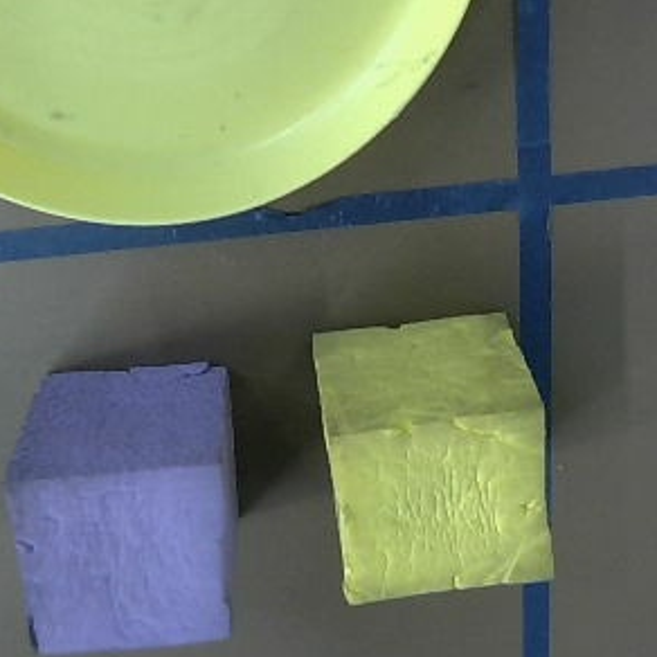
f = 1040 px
object width the purple block = 6 cm.
distance from camera to the purple block = 28 cm.
